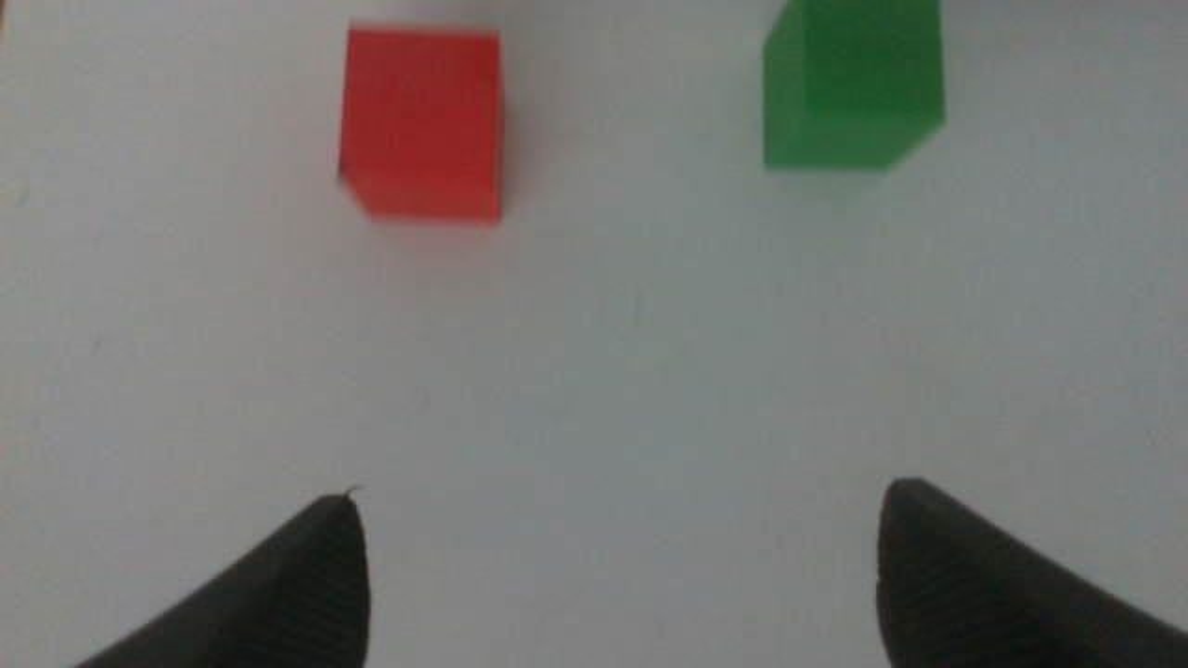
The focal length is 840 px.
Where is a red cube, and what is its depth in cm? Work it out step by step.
Position in the image: (422, 95)
Opposite edges: (342, 121), (500, 125)
Span in the image = sqrt((500 - 342)^2 + (125 - 121)^2) = 158 px
Real span: about 4.9 cm
Distance = focal length * real span / span in the image = 840 * 4.9 / 158 = 26.1 cm
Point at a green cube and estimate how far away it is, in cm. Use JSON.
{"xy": [851, 49], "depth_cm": 27.4}
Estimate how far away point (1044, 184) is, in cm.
33.1
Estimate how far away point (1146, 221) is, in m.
0.332
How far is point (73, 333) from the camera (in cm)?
30.1
